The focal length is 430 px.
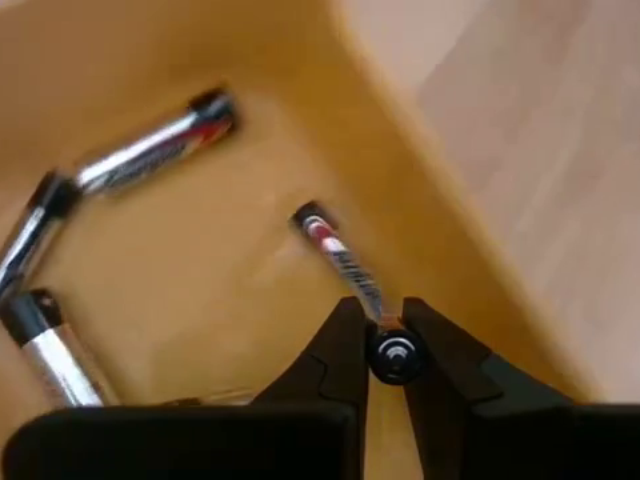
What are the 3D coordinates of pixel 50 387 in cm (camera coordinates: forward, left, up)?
(13.1, 8.0, -4.4)

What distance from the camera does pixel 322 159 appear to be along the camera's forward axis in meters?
0.169

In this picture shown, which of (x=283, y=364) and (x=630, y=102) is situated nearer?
(x=283, y=364)

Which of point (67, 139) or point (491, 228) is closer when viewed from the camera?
point (67, 139)

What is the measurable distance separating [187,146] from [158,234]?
0.110ft

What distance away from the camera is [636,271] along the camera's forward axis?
20.2 cm

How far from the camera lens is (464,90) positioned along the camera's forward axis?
8.16 inches

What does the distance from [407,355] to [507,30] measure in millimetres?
214

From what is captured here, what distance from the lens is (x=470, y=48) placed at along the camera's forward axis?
215 mm

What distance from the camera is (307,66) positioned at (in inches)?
5.76

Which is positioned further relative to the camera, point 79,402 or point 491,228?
point 491,228

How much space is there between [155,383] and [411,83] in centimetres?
16.5

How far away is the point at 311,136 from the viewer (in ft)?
0.546

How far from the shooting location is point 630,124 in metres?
0.228

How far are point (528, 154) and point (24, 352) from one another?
0.715ft

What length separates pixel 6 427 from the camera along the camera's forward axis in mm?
131

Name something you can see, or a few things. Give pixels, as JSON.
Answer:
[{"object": "battery", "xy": [352, 272]}]

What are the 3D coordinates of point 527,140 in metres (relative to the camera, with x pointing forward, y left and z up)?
(0.208, -0.103, 0.049)
